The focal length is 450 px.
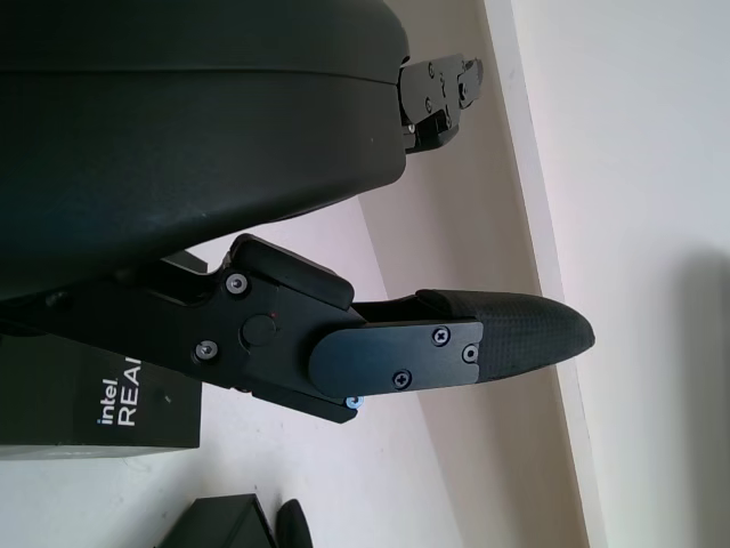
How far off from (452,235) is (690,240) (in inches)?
9.53

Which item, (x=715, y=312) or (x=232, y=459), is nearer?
(x=232, y=459)

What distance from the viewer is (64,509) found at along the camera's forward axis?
0.166 meters

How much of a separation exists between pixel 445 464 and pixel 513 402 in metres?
0.118

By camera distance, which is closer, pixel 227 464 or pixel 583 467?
pixel 227 464

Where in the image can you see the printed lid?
(103,410)

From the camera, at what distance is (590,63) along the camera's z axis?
41.7 centimetres

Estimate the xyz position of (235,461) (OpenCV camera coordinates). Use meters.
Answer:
(-0.072, 0.108, 0.250)

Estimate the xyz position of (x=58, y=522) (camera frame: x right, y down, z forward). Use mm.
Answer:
(-112, 93, 163)

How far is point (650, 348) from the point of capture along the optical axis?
1.616ft

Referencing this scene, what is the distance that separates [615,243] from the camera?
46.3cm

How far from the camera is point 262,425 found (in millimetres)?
277

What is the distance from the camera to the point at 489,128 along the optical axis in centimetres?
44.3

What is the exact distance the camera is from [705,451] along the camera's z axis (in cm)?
52.3

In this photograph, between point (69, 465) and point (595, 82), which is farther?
point (595, 82)

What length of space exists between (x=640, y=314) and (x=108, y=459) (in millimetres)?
505

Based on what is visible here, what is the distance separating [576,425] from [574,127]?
0.321m

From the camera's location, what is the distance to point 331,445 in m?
0.343
